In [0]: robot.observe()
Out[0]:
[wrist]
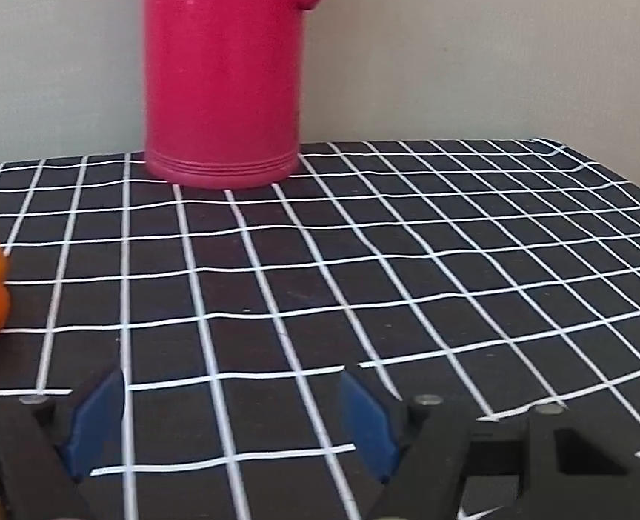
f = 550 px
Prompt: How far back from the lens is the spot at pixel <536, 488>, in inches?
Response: 2.6 inches

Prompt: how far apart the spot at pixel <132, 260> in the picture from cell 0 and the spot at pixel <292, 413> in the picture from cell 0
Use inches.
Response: 5.8 inches

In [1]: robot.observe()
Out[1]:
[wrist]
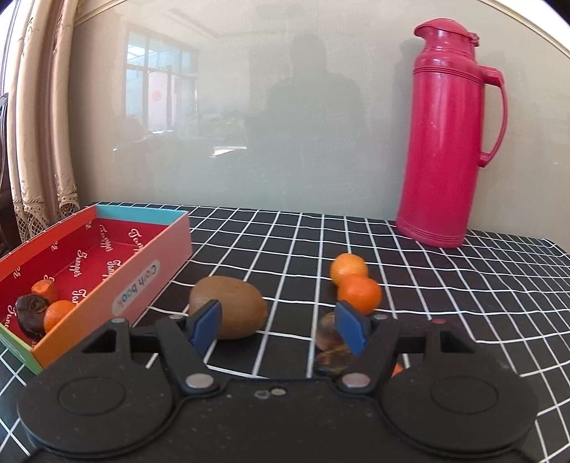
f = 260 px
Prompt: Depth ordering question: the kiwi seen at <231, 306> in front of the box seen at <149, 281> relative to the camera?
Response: yes

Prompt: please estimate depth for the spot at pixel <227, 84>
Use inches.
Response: 16.8 inches

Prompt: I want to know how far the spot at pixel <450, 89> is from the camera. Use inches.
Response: 10.8 inches

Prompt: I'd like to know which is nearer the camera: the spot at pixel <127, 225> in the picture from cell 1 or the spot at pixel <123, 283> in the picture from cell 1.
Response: the spot at pixel <123, 283> in the picture from cell 1

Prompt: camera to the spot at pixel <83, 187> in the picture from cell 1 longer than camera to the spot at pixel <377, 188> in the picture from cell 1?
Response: yes

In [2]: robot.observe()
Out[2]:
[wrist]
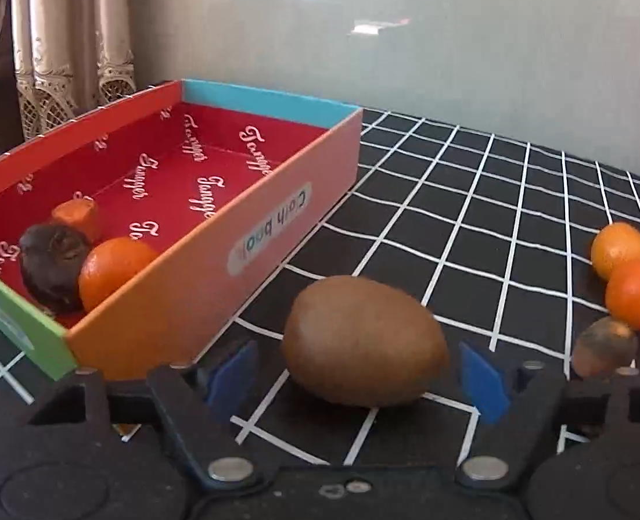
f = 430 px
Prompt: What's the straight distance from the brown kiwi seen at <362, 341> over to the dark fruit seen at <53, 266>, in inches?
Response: 5.8 inches

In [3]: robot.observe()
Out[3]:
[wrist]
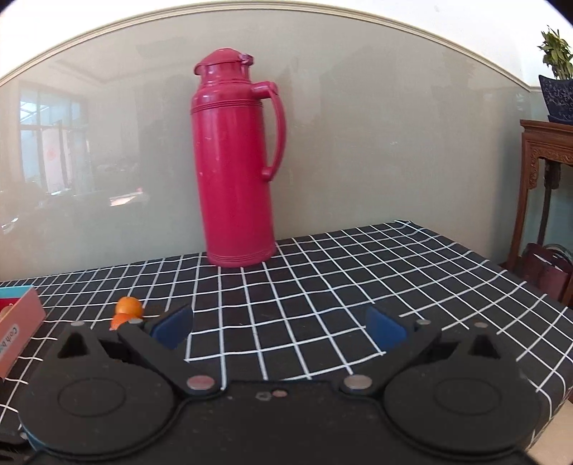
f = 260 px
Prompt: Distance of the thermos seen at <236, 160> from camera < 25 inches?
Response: yes

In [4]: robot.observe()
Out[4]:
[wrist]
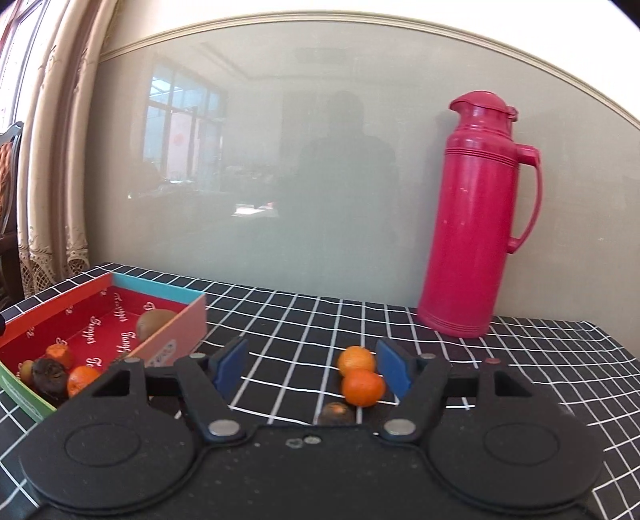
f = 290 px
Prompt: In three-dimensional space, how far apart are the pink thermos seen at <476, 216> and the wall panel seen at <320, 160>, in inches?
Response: 10.8 inches

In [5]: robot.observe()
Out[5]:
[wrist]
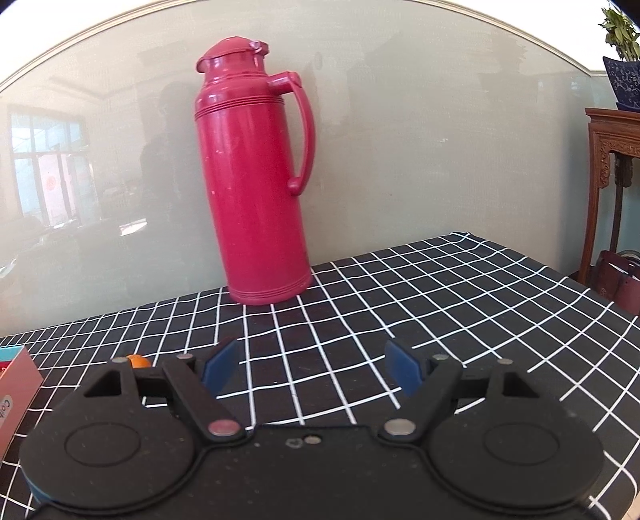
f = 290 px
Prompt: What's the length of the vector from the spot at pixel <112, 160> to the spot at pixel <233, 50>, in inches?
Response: 10.6 inches

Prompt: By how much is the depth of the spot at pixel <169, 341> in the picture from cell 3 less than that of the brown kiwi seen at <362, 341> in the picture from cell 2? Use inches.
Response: 1.1 inches

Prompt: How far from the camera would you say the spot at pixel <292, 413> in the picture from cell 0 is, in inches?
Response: 8.6 inches

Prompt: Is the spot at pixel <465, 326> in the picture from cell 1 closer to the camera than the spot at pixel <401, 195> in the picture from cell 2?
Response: yes

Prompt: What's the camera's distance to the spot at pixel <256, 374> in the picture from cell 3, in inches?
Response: 8.9 inches

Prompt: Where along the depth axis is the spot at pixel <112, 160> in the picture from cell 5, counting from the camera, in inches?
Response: 15.4 inches

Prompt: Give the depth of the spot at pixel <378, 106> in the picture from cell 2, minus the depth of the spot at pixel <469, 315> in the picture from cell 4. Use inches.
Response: 3.7 inches

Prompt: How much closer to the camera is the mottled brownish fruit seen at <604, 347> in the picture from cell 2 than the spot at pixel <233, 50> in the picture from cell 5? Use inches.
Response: 5.7 inches

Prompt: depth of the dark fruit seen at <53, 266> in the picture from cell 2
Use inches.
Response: 6.9 inches

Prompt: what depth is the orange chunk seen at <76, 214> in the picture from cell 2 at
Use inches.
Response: 8.6 inches

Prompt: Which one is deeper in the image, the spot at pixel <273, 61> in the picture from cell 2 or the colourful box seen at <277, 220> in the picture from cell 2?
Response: the spot at pixel <273, 61> in the picture from cell 2

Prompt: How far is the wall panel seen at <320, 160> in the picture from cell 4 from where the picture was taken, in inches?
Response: 19.3 inches

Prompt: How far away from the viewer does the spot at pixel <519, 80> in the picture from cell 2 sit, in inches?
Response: 15.8 inches

